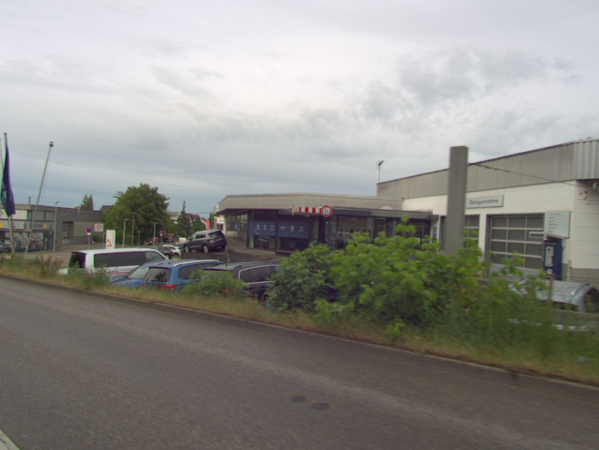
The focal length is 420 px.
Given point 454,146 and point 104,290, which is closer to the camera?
point 454,146

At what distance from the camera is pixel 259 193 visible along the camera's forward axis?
98.9 ft

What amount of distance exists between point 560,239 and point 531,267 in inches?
459

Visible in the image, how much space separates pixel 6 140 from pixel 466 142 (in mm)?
23454

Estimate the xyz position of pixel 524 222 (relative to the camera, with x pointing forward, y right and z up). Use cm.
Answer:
(1837, 970, 8)

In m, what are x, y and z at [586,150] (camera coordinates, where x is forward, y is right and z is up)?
(15.44, 10.41, 2.62)

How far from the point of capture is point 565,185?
16112 millimetres

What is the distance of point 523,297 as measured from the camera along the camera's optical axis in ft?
17.0

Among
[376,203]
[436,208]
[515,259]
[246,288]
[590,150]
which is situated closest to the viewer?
[515,259]

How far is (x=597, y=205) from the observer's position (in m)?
15.9

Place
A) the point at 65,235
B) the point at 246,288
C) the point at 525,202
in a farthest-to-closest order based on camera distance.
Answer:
the point at 65,235 > the point at 525,202 > the point at 246,288

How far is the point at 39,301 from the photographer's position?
925 cm

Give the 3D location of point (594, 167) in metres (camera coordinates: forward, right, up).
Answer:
(15.26, 10.56, 1.99)

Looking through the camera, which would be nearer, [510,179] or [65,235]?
[510,179]

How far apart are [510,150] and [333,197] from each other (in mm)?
11406

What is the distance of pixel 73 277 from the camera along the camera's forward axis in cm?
1288

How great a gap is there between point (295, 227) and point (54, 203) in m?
37.5

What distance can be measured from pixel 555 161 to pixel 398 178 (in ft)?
43.2

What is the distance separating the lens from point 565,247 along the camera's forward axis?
1599cm

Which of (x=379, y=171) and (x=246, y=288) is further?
(x=379, y=171)

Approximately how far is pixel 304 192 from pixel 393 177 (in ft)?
23.1

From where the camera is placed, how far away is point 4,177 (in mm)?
21979

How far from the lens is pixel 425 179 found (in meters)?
25.8
